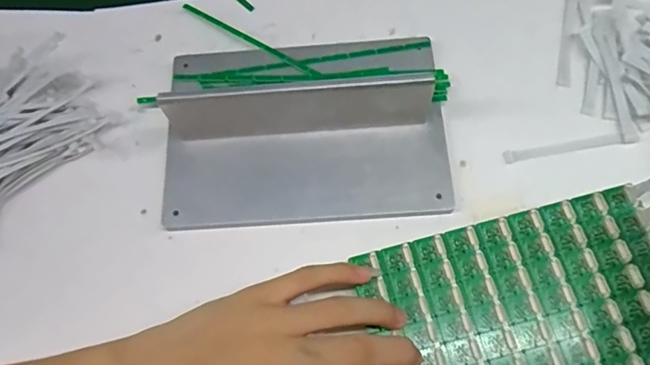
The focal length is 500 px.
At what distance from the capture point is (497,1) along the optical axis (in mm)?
400

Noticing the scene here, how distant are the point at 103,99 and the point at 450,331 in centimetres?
30.0

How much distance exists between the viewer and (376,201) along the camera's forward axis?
0.338 metres

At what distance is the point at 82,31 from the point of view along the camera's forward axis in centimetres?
40.2

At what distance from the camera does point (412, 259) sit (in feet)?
1.027

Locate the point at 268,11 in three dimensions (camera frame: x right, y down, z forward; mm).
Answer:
(-46, -140, 406)

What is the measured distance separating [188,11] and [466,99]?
0.233m

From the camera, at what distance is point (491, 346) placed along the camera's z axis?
29.5 cm

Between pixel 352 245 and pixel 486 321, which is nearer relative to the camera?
pixel 486 321

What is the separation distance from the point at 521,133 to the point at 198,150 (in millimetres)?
233

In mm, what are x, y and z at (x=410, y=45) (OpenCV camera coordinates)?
(65, -104, 377)

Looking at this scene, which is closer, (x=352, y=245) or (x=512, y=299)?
(x=512, y=299)

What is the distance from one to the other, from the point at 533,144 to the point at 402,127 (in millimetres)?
96

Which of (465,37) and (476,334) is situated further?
(465,37)

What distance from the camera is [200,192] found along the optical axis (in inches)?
13.53

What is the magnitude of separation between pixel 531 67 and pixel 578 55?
36 millimetres

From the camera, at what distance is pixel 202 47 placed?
39.1 cm

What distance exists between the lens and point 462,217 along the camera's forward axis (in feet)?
1.107

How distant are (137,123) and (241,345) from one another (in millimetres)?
199

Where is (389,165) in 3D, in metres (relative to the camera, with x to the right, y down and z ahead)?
(0.045, -0.012, 0.344)

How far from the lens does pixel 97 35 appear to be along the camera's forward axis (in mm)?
399
